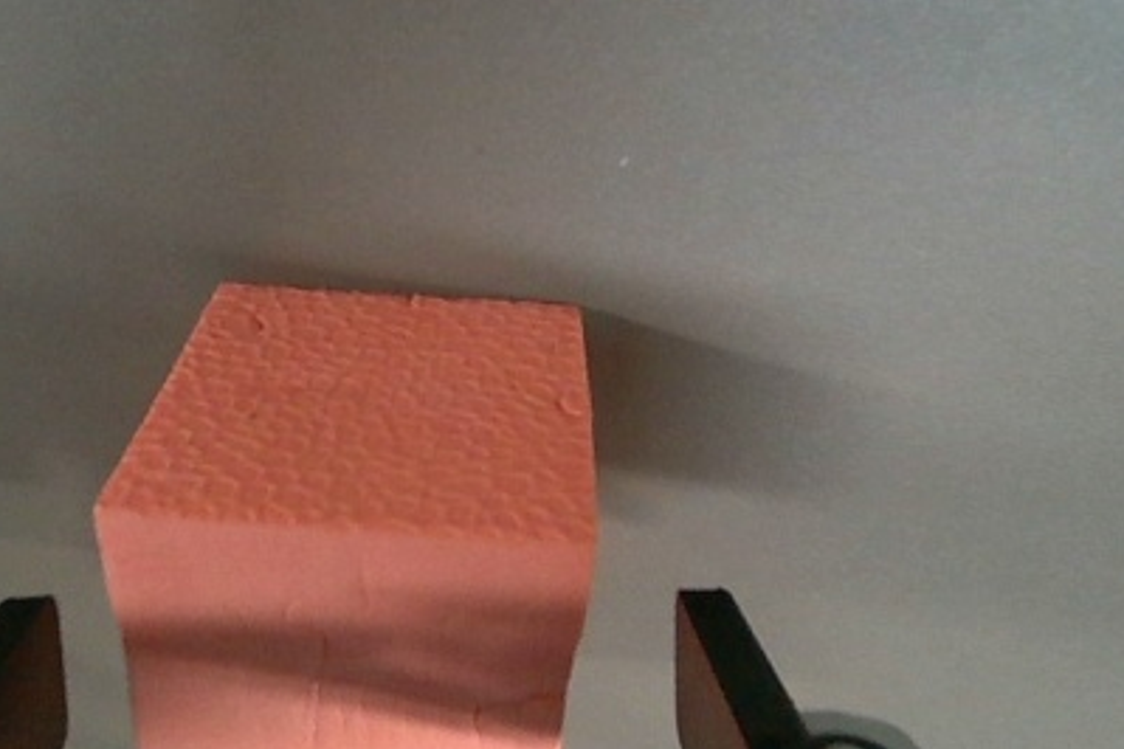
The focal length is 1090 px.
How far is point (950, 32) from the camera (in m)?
0.15
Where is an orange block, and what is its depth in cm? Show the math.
Position in the image: (345, 516)
Edges: (103, 559), (585, 606)
Size in the image = sqrt((585 - 103)**2 + (606 - 559)**2) = 484 px
Physical size ~ 5.9 cm
Depth = focal length * physical size / size in the image = 1090 * 5.9 / 484 = 13.3 cm
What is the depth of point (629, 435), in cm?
18.8
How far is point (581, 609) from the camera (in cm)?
12.9
